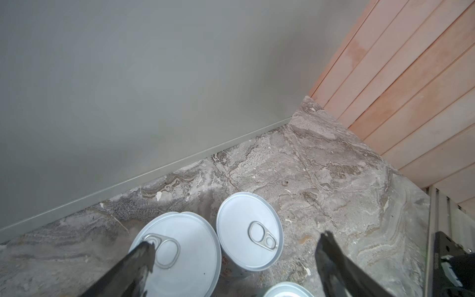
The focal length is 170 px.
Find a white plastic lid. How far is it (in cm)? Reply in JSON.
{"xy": [248, 222], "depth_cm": 18.1}
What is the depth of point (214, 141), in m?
0.27
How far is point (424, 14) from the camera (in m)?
0.45
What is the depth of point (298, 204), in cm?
29.4
